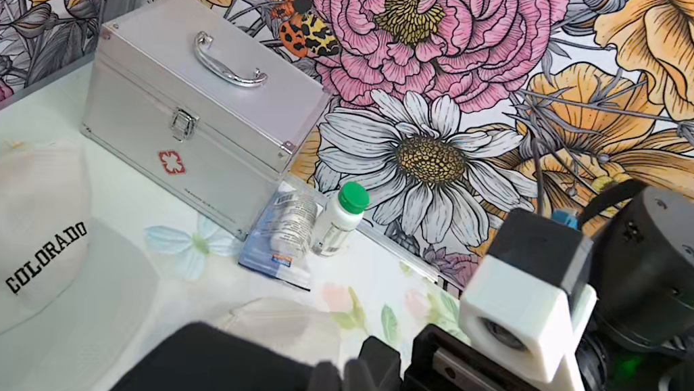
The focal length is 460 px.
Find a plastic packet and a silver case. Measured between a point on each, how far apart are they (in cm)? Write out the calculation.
Plastic packet: at (275, 249), depth ≈ 58.9 cm
Silver case: at (153, 88), depth ≈ 52.3 cm
Offset in the image plane ≈ 22.9 cm
Depth offset = 58.9 − 52.3 = 6.6 cm
Distance = √(offset in the image plane² + depth offset²) = √(22.9² + 6.6²) = 23.8 cm
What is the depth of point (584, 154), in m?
0.63
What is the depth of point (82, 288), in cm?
45.3
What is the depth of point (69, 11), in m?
0.62
